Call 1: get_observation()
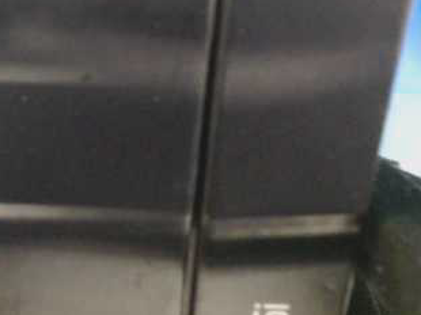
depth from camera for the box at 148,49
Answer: 9.6 centimetres.
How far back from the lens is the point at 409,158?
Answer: 42.4 centimetres.
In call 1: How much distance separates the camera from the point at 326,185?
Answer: 10.7 centimetres.
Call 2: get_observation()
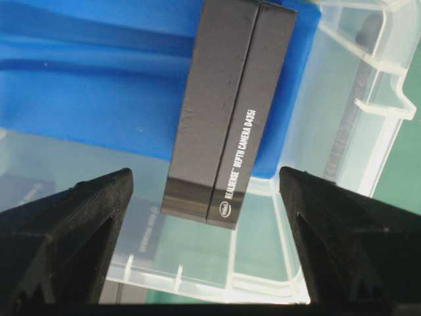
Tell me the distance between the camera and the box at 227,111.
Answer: 25.6 centimetres.
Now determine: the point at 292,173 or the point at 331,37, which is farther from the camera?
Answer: The point at 331,37.
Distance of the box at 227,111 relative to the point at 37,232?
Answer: 17.7 centimetres.
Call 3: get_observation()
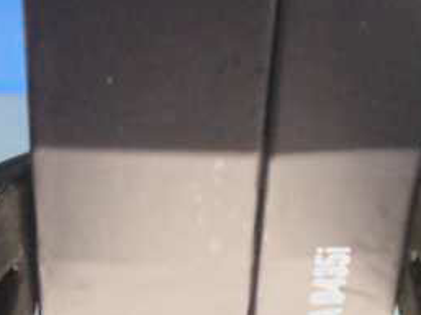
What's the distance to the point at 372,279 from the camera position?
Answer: 14.4 centimetres.
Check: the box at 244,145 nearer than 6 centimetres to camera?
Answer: Nope.
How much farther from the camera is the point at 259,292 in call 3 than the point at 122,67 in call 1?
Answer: 4.9 centimetres.
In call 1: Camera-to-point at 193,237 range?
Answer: 10.9 centimetres.
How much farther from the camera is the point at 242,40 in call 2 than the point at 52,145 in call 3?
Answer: 10.6 centimetres.
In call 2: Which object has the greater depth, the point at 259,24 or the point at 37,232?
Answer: The point at 259,24.
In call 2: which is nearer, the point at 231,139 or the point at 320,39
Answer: The point at 231,139.
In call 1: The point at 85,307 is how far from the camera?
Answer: 11.5 centimetres.
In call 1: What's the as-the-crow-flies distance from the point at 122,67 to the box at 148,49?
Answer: 0.4 centimetres.
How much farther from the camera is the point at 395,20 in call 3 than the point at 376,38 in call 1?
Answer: 2.8 centimetres.
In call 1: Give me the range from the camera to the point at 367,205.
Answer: 11.1 centimetres.
